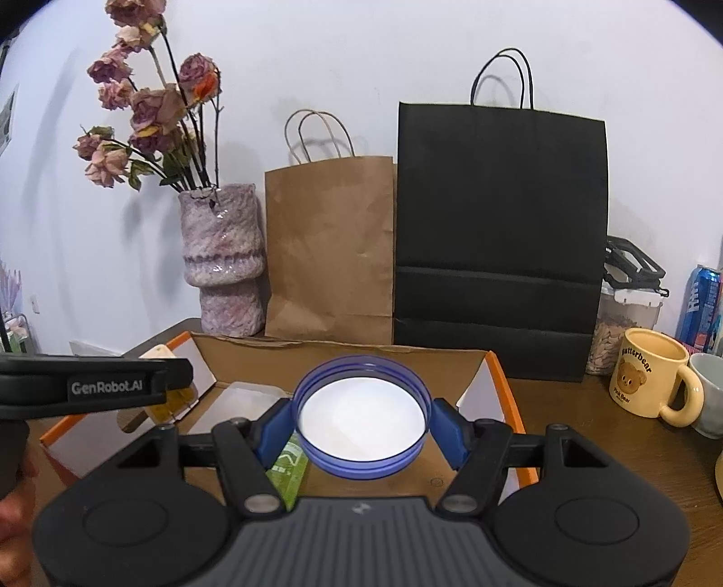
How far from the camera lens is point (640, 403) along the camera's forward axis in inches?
10.92

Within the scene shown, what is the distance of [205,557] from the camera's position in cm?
3.9

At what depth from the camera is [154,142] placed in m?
0.33

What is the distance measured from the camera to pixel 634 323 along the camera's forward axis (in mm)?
331

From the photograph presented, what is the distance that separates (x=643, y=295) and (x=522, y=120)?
0.847ft

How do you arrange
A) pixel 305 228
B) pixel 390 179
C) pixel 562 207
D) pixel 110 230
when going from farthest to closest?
1. pixel 110 230
2. pixel 305 228
3. pixel 390 179
4. pixel 562 207

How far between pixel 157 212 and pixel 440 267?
0.61 metres

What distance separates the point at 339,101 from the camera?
0.43m

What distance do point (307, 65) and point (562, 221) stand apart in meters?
0.45

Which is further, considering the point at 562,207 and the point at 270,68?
the point at 270,68

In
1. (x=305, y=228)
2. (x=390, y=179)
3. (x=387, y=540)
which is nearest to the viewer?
(x=387, y=540)

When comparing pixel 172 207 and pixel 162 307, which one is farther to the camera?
pixel 162 307

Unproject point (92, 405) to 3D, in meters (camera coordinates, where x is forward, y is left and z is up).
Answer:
(0.088, 0.095, -0.028)

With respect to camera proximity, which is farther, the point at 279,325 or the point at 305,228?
the point at 279,325

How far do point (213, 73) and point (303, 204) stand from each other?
0.23 m

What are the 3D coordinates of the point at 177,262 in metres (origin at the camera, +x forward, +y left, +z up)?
(0.627, 0.393, 0.137)

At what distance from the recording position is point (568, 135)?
0.28 metres

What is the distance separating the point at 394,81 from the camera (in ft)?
1.32

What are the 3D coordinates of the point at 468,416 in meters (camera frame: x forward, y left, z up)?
(0.288, -0.096, -0.082)

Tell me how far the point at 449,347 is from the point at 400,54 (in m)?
0.44

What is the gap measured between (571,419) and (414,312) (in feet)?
0.74

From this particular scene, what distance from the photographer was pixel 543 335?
14.37 inches

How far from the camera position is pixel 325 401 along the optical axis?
15.4 cm
